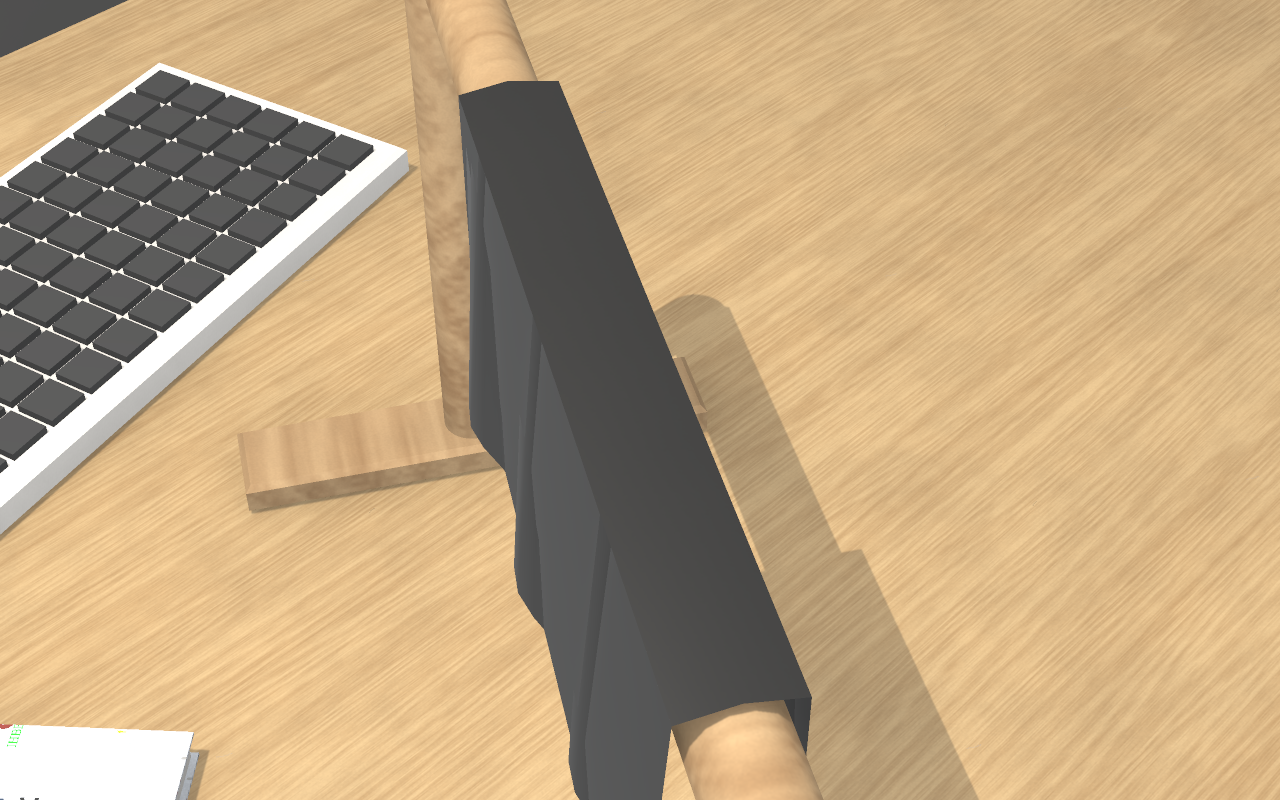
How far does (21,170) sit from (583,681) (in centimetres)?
47.6

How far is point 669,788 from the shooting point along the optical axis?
561 millimetres

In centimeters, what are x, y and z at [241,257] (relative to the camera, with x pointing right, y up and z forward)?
(-15.0, 5.4, 71.7)

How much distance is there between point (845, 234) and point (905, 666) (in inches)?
8.62

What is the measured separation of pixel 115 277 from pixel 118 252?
0.049 ft

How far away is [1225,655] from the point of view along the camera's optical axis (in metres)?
0.60

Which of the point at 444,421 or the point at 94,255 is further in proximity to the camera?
the point at 94,255

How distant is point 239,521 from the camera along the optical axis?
64.0cm

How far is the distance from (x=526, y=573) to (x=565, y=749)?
15.6 centimetres

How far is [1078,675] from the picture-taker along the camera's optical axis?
0.59 metres

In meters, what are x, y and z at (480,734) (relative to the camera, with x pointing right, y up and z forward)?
(-0.048, -0.101, 0.575)

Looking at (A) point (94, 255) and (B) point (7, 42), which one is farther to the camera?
(B) point (7, 42)

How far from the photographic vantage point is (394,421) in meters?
0.66

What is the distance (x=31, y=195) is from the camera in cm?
74.9

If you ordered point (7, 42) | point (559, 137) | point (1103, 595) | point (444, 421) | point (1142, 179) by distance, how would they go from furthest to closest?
point (7, 42), point (1142, 179), point (444, 421), point (1103, 595), point (559, 137)

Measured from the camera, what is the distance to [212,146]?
0.77m

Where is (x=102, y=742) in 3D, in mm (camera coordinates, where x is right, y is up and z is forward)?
(-158, -100, 559)

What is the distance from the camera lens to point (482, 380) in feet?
1.51

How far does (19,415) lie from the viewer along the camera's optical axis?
65.3cm

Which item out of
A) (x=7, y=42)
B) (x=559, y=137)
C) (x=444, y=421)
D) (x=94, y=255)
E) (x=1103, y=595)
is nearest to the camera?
(x=559, y=137)

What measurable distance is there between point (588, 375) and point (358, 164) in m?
0.42

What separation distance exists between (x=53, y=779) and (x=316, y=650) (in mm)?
89

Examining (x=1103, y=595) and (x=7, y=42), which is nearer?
(x=1103, y=595)
